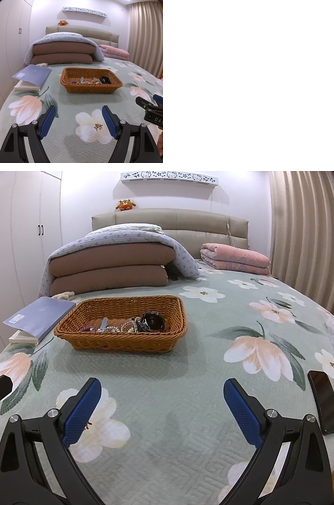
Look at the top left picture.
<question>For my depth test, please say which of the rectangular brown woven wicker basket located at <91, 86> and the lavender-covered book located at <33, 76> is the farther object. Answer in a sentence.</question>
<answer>Between the rectangular brown woven wicker basket located at <91, 86> and the lavender-covered book located at <33, 76>, the object deeper in the scene is the lavender-covered book.</answer>
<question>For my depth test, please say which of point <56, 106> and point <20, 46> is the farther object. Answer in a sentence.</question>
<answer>Between point <56, 106> and point <20, 46>, the object deeper in the scene is point <20, 46>.</answer>
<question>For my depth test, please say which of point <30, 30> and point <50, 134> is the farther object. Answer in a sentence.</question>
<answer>Between point <30, 30> and point <50, 134>, the object deeper in the scene is point <30, 30>.</answer>
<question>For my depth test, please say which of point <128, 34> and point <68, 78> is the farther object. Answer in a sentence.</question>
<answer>Between point <128, 34> and point <68, 78>, the object deeper in the scene is point <128, 34>.</answer>
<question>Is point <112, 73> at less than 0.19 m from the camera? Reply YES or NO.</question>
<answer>NO</answer>
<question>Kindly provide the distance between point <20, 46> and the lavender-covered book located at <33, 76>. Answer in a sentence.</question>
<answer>The Euclidean distance from point <20, 46> to the lavender-covered book located at <33, 76> measures 1.50 m.</answer>
